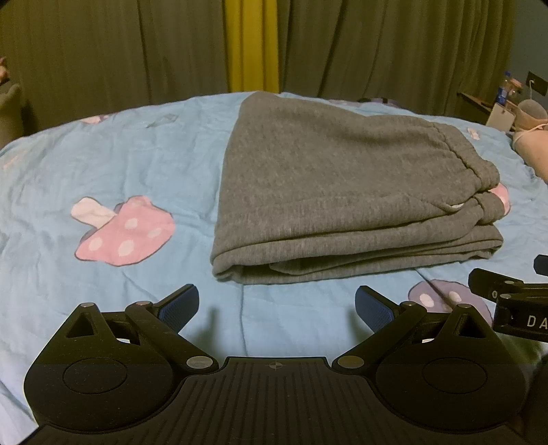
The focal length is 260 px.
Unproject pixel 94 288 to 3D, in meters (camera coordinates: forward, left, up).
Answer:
(0.182, 0.162, -0.055)

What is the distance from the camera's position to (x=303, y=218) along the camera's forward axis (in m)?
0.193

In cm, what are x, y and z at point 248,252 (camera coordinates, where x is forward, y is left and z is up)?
(18.7, 2.0, -1.9)

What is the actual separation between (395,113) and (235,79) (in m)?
0.791

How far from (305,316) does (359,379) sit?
0.137 m

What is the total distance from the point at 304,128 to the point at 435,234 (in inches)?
7.32

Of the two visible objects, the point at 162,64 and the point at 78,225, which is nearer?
the point at 78,225

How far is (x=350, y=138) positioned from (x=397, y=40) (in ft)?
3.735

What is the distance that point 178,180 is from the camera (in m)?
0.288

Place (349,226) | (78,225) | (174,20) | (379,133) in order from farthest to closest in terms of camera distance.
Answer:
(174,20) > (379,133) > (78,225) > (349,226)

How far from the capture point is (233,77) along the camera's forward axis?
1006 millimetres

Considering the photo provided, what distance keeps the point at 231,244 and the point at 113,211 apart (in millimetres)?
162

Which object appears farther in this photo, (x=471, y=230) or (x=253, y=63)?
(x=253, y=63)

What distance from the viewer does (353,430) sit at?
0.036 m

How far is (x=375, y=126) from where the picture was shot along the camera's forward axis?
0.942 ft

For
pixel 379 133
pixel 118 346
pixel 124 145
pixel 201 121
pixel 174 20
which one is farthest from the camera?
pixel 174 20

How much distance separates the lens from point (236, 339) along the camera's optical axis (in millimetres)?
170

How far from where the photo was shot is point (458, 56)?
2.835ft

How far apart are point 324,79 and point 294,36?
265mm

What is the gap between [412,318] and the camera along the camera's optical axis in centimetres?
7.7

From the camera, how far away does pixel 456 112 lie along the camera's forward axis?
3.557 feet

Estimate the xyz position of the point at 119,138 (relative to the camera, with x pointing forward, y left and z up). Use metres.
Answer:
(0.371, 0.275, 0.156)

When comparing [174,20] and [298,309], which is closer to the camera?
[298,309]
